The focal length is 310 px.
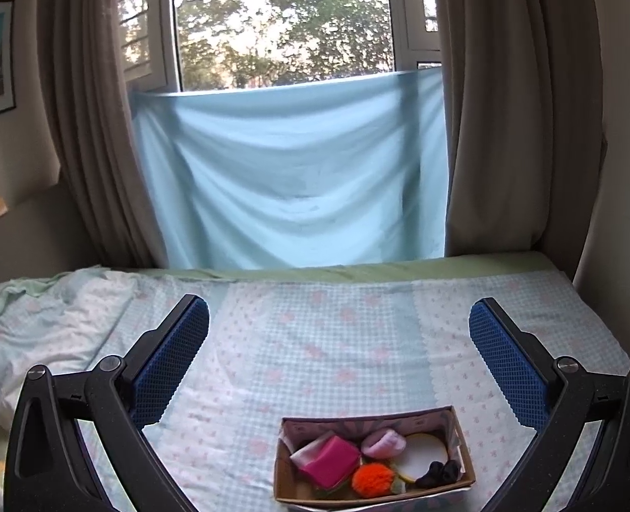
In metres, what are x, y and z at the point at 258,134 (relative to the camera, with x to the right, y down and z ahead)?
(-0.219, -0.444, 1.084)

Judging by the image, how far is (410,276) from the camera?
3.184 ft

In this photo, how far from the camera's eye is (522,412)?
0.07m

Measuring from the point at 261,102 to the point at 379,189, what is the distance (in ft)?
1.82

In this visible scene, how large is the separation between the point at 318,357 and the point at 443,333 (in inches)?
12.97

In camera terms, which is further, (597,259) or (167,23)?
(167,23)

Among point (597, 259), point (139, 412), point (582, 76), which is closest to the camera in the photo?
point (139, 412)

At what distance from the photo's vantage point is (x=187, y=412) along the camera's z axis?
64.4cm

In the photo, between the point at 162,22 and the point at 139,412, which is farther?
the point at 162,22

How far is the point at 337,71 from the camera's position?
96.2 cm

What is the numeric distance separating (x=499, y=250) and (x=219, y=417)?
102.9 centimetres

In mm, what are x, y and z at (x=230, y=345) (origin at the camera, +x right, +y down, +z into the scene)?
(-236, 255, 827)

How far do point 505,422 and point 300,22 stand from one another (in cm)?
133.5

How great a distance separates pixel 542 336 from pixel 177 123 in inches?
56.96

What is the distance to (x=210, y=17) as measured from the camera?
889 millimetres

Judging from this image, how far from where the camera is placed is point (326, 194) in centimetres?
117.3

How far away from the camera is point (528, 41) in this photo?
0.55m

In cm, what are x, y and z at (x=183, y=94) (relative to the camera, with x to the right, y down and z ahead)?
(-53.7, -61.2, 102.6)

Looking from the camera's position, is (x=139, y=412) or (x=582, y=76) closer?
(x=139, y=412)

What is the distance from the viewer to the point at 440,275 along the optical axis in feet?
3.11

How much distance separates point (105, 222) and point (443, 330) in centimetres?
133.7

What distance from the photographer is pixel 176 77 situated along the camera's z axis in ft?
3.29

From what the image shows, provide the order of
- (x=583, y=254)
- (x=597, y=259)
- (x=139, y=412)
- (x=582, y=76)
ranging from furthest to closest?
(x=583, y=254) > (x=597, y=259) > (x=582, y=76) > (x=139, y=412)
